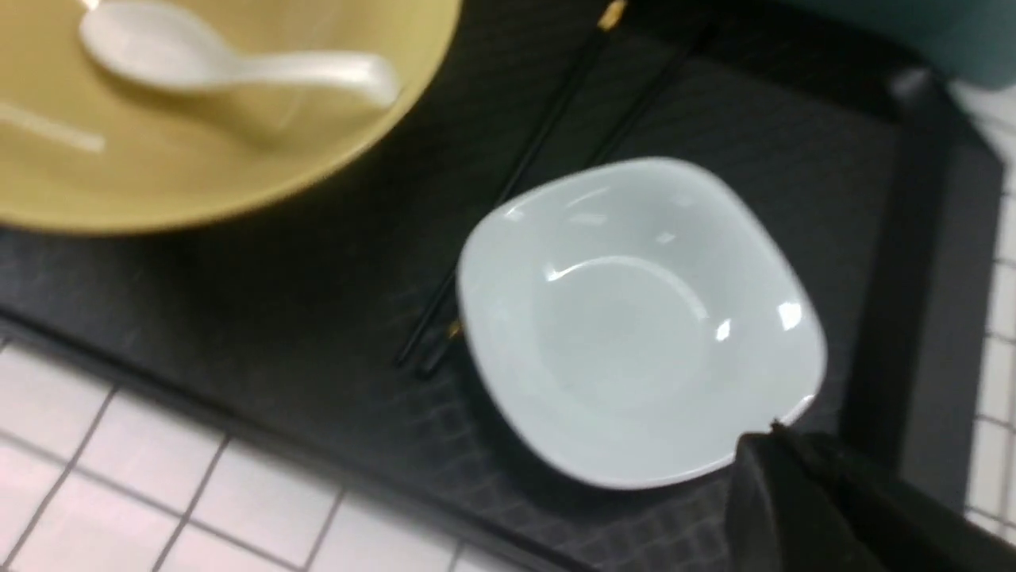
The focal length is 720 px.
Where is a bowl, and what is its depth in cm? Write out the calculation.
Location: (647, 340)
Edge pixels: (564, 178), (711, 471)
Apparent size = √((711 - 564)² + (471 - 178)²) = 328 px
True size ≈ 13.2 cm
Depth = focal length · true size / apparent size = 720 · 13.2 / 328 = 29.0 cm
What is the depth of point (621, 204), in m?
0.311
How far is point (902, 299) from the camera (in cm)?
31.8
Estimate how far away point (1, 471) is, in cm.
27.1
